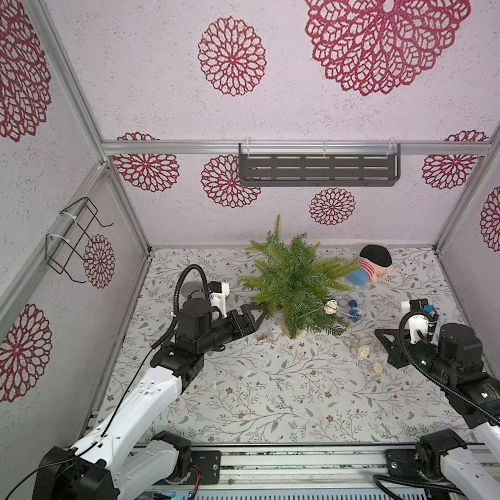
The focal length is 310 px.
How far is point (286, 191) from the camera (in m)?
1.10
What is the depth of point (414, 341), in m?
0.64
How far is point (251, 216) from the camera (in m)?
1.15
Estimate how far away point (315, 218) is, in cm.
119.7
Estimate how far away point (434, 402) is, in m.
0.86
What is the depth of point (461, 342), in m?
0.54
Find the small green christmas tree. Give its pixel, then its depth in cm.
(295, 282), 76.9 cm
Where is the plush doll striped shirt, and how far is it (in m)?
(374, 261), 1.091 m
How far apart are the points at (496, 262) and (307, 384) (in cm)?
69.9
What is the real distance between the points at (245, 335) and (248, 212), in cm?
59.6
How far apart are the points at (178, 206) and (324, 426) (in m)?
0.87
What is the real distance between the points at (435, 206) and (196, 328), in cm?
98.0
